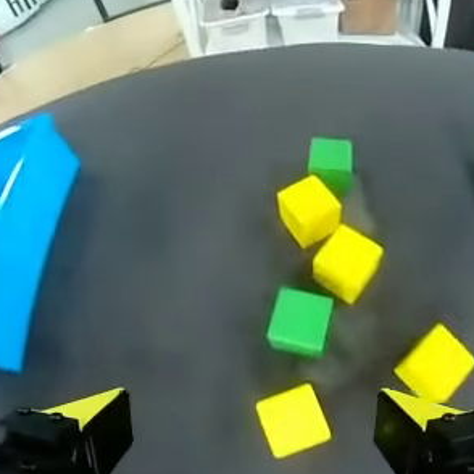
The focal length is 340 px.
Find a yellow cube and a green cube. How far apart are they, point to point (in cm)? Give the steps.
Yellow cube: pixel (345, 263), depth ≈ 18.4 cm
Green cube: pixel (299, 323), depth ≈ 16.8 cm
Offset in the image plane ≈ 4.1 cm
Depth offset = 18.4 - 16.8 = 1.6 cm
Distance = √(offset in the image plane² + depth offset²) = √(4.1² + 1.6²) = 4.4 cm
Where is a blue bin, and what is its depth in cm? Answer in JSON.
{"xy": [26, 181], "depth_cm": 22.3}
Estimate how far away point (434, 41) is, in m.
1.121
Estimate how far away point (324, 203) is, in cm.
20.4
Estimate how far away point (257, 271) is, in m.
0.225
